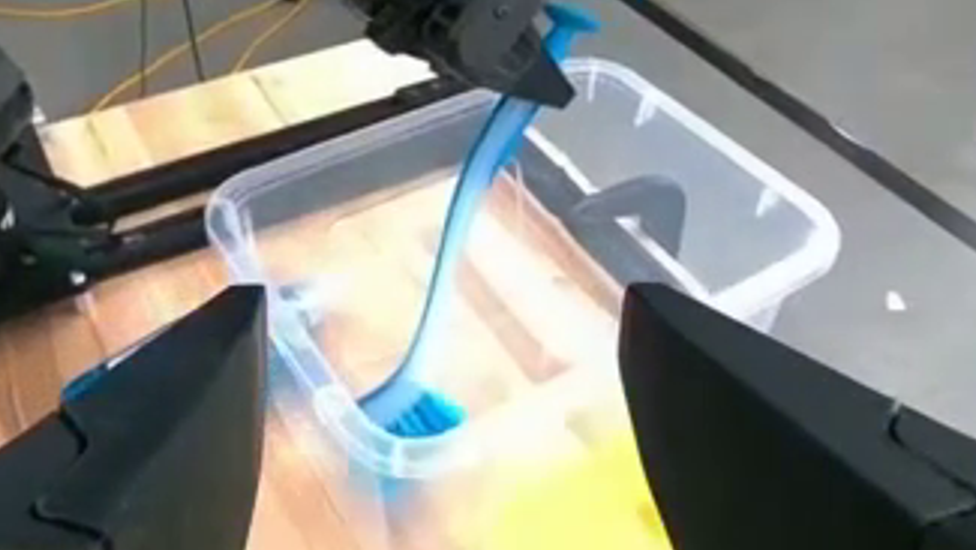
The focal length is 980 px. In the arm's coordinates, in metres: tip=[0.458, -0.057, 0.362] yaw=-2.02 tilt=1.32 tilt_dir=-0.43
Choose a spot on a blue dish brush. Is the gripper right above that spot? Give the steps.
Blue dish brush: at (412, 410)
Spot straight below the gripper: below the picture
Gap right in the picture ≈ -0.010 m
Gap up in the picture ≈ 0.266 m
Picture right, in the arm's axes = (cos(yaw), sin(yaw)) = (cos(-2.02), sin(-2.02)) = (-0.434, -0.901)
Picture up, in the arm's axes = (-sin(yaw), cos(yaw)) = (0.901, -0.434)
Move = gap right * picture right + gap up * picture up = -0.010 * (-0.434, -0.901) + 0.266 * (0.901, -0.434) = (0.244, -0.106) m
Goal = tip + move = (0.458, -0.057) + (0.244, -0.106) = (0.702, -0.163) m
Distance to move = sqrt(0.244^2 + (-0.106)^2) = 0.266 m
Lined up (within 0.02 m)? 0.266 >= 0.02, so no
